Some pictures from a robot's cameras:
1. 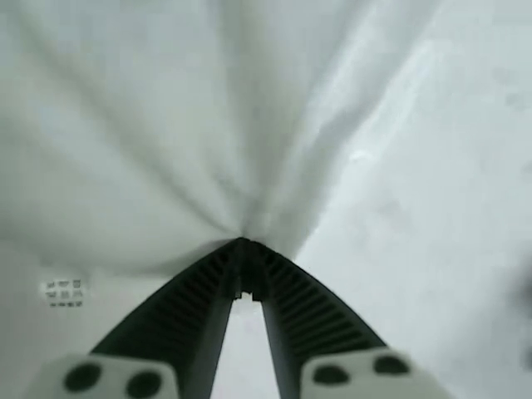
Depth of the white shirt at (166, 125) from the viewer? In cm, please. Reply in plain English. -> 11.4cm or so.
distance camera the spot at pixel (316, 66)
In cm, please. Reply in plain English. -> 11.0cm.
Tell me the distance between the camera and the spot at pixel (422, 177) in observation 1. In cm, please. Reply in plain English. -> It's about 12.0cm away.
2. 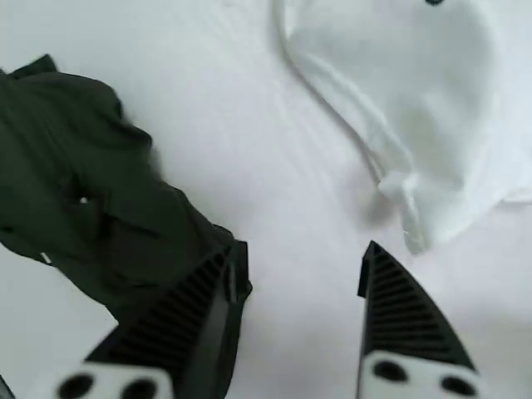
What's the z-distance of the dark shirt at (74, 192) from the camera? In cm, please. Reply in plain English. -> The dark shirt at (74, 192) sits about 22.2cm away.
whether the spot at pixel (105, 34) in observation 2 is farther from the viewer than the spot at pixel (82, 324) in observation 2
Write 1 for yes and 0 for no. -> 0
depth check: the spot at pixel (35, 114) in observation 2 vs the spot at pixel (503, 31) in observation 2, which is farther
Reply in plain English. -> The spot at pixel (35, 114) in observation 2, by depth.
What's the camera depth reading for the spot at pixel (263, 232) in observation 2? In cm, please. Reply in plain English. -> Roughly 24.2cm from the viewpoint.
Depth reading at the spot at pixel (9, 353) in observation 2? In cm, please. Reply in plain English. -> I'd estimate 37.3cm.
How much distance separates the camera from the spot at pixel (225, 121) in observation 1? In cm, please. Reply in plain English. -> It's roughly 11.4cm from the lens.
